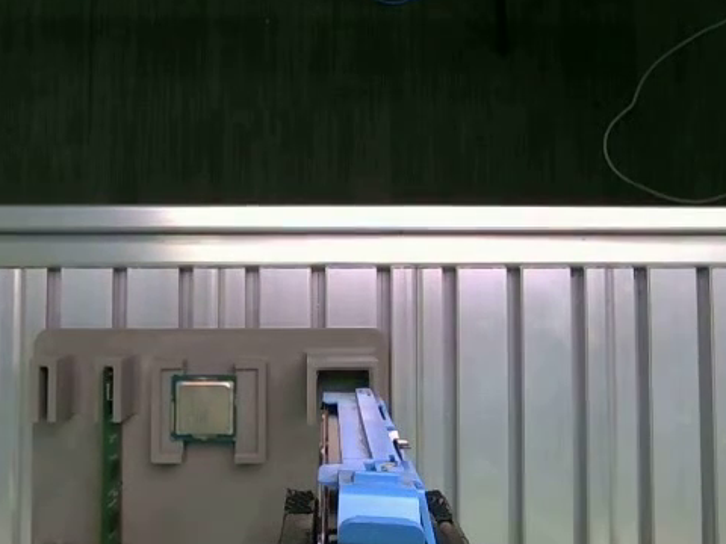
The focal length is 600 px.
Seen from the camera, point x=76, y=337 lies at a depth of 33.9 cm.
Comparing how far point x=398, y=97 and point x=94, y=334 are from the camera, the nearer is point x=94, y=334.
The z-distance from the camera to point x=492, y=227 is 37.0 cm.
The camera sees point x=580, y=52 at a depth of 123.2 cm.
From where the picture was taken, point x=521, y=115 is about 121.5 cm away.
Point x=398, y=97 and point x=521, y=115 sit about 25.0 cm from each other.
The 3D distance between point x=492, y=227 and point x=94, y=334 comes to 24.5 cm.
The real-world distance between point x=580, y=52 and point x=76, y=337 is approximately 118.6 cm.
